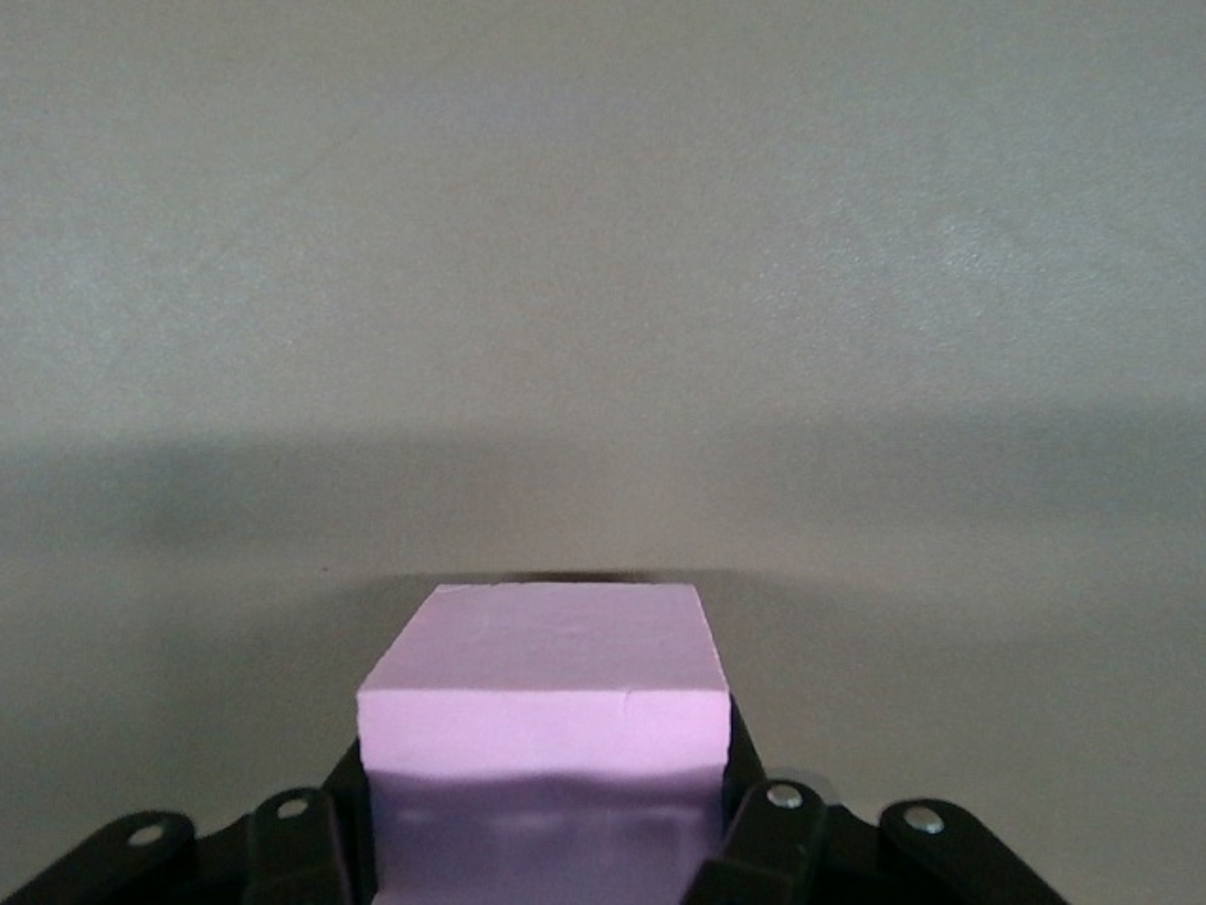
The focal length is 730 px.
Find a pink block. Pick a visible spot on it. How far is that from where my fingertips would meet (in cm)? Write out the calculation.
Where the fingertips would meet: pixel (559, 721), depth ≈ 16.4 cm
Pink block: pixel (547, 721), depth ≈ 11.9 cm
Forward = object depth - fingertip depth = 11.9 - 16.4 = -4.5 cm
Right of the fingertips ≈ 0.1 cm
Down from the fingertips ≈ -1.6 cm
Distance = √(forward² + right² + down²) = √((-4.5)² + 0.1² + (-1.6)²) = 4.8 cm
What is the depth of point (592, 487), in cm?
20.2
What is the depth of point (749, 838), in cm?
10.2
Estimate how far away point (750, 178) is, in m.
0.192
